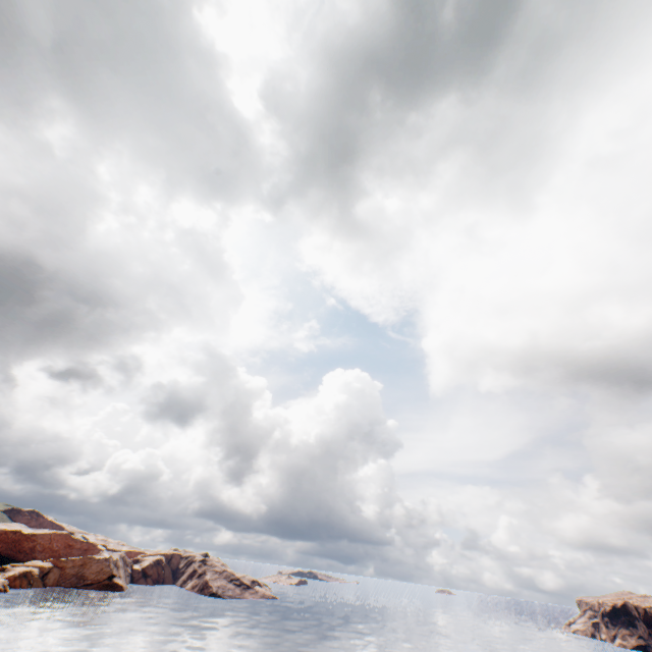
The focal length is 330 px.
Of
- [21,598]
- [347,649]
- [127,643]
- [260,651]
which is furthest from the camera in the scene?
[21,598]

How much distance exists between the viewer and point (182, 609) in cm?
7938

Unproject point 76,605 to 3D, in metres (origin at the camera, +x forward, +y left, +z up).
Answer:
(69.81, 53.34, -59.89)

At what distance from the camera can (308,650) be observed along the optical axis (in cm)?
5884

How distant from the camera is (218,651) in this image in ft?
171

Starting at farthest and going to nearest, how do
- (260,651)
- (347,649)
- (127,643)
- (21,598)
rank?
(21,598) → (347,649) → (260,651) → (127,643)

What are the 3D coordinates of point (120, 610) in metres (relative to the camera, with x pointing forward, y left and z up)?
(70.31, 44.27, -61.41)

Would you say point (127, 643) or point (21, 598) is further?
point (21, 598)

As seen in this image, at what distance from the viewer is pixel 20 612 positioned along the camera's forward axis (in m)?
59.3

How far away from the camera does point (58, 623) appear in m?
55.5

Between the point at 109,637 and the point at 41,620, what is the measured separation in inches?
581

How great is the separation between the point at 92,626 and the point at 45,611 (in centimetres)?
1385

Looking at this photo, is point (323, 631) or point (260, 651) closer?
point (260, 651)

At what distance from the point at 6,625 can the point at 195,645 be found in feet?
97.0

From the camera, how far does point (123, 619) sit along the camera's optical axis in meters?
63.4

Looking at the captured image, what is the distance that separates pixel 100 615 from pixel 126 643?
21.2 metres

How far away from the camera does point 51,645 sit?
4547cm

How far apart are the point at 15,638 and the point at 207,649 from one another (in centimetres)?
2686

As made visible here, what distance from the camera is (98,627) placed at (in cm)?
5662

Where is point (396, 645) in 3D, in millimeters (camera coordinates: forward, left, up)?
(71188, -15461, -69742)

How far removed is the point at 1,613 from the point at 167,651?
34252 mm

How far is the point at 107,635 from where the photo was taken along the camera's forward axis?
5297 cm
